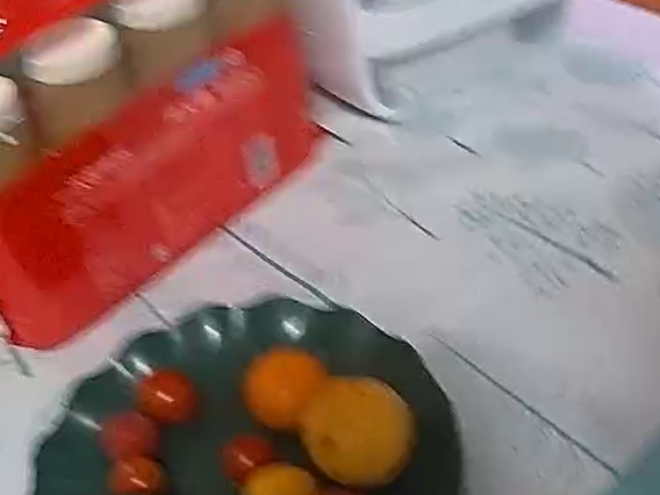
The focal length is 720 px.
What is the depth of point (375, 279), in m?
0.471
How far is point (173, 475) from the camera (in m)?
0.387
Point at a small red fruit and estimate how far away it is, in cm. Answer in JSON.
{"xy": [166, 396], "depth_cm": 39.7}
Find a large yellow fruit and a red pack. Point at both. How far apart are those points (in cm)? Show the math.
Large yellow fruit: at (353, 428), depth ≈ 33.9 cm
Red pack: at (199, 144), depth ≈ 46.0 cm
Difference in the image plane ≈ 20.0 cm
Depth difference = 46.0 − 33.9 = 12.1 cm
Total distance = √(difference in the image plane² + depth difference²) = √(20.0² + 12.1²) = 23.4 cm
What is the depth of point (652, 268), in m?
0.436
